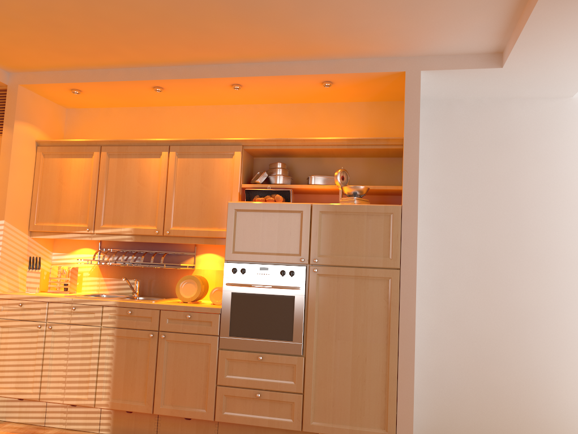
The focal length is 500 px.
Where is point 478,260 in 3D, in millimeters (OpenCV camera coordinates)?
(1401, 324, 3708)

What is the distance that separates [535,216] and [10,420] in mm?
4192

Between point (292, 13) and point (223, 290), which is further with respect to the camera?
point (223, 290)

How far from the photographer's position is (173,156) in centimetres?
394

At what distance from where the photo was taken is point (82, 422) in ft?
12.0

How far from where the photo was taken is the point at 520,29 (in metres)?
2.78

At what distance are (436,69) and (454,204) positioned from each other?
40.5 inches

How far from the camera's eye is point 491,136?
149 inches

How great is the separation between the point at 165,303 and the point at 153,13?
75.7 inches

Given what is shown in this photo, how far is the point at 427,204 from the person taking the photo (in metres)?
3.83

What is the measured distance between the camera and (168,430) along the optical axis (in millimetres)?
3528

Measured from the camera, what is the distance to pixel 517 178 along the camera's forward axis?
371cm

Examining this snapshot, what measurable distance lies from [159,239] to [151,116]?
46.0 inches

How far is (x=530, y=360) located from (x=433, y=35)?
233 centimetres

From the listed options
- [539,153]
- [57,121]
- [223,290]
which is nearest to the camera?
[223,290]

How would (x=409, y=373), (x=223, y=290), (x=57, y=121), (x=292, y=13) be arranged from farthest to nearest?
(x=57, y=121)
(x=223, y=290)
(x=409, y=373)
(x=292, y=13)

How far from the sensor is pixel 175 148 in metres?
3.94

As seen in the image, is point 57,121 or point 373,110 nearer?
point 373,110

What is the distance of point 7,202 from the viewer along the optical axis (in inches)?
154

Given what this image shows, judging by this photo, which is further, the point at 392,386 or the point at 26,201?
the point at 26,201

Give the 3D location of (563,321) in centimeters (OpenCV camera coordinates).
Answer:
(194, 74, 355)

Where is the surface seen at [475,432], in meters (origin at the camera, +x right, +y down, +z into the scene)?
(1.33, 1.54, 3.59)

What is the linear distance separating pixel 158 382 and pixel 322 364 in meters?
1.16
